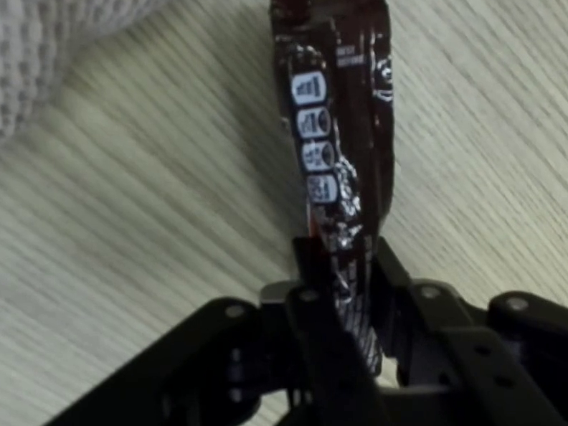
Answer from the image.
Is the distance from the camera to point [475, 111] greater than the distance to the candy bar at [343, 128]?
yes
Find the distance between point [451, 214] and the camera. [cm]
19.2 centimeters
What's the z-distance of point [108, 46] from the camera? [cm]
14.4 centimeters
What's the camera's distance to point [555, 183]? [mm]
198 millimeters
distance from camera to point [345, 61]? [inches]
4.9 inches
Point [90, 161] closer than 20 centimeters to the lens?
yes
